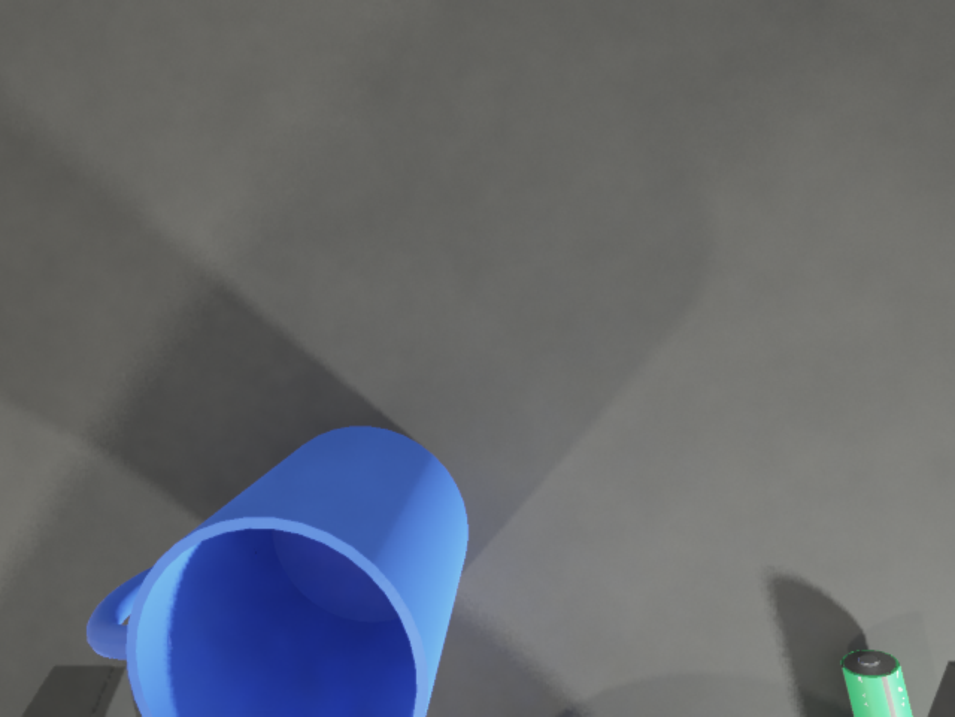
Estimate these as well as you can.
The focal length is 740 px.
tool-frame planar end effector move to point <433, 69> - 0 centimeters left; 7 centimeters up
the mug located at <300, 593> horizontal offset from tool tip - 6 centimeters left
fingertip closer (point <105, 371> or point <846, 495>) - point <846, 495>
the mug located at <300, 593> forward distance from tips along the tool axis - 18 centimeters
